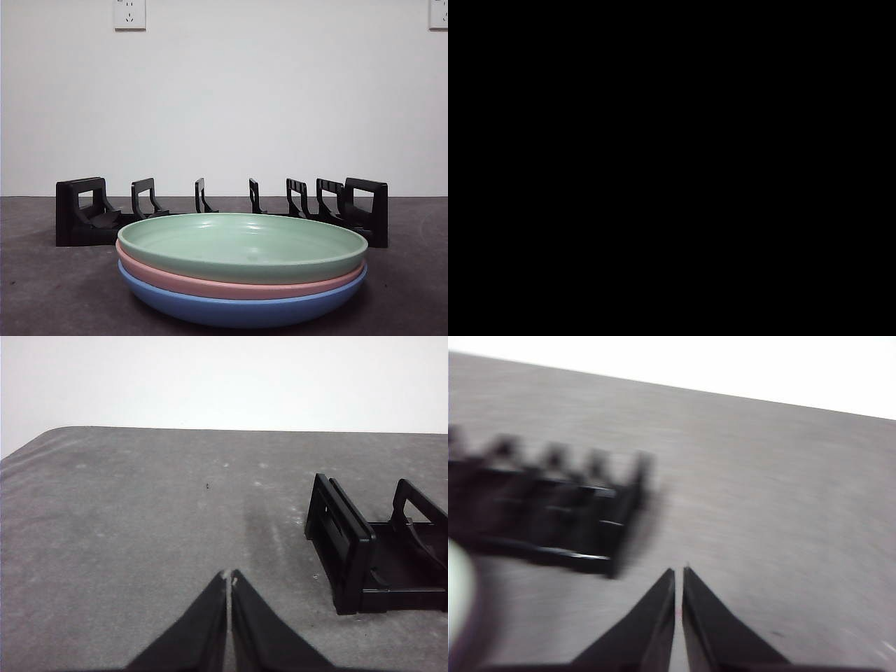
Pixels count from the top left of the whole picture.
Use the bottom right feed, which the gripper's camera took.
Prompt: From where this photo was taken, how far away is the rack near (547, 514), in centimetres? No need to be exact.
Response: Looks like 34 centimetres.

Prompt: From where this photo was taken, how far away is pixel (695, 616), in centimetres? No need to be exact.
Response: Looks like 9 centimetres.

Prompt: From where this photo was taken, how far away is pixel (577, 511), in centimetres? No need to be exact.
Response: Looks like 34 centimetres.

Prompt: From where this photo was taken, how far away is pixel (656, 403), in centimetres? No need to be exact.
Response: Looks like 63 centimetres.

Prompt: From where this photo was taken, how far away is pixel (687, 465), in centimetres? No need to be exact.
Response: Looks like 48 centimetres.

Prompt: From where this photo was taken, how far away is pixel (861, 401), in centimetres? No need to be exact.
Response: Looks like 65 centimetres.

